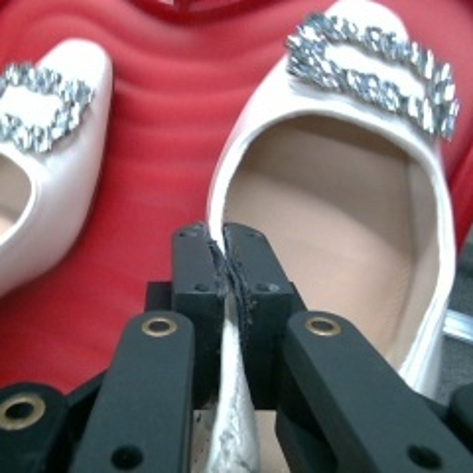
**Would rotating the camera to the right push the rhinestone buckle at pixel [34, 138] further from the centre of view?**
yes

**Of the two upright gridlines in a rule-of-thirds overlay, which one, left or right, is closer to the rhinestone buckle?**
left

